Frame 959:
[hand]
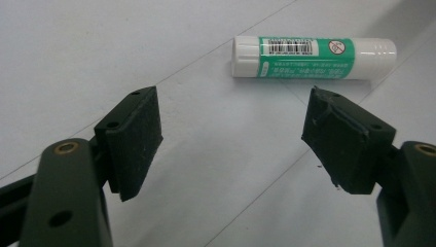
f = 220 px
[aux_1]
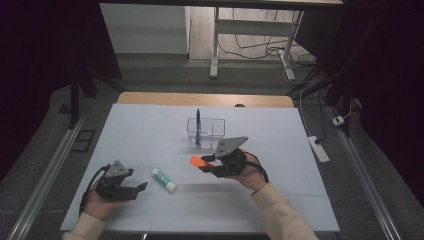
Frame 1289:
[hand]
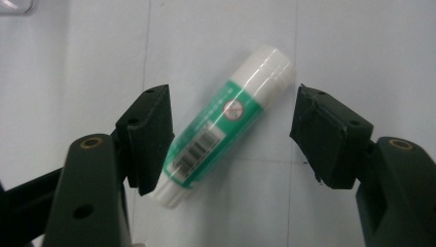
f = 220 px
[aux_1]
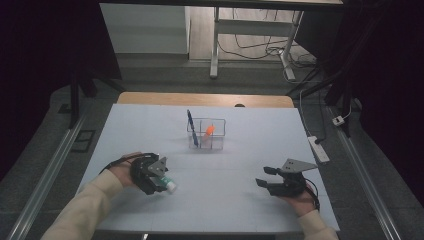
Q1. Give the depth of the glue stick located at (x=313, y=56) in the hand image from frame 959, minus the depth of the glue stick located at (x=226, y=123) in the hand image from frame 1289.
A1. 2.2 cm.

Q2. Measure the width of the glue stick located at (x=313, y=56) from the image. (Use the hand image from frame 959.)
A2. 2.3 cm.

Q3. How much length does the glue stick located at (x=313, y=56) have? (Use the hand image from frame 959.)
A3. 9.7 cm.

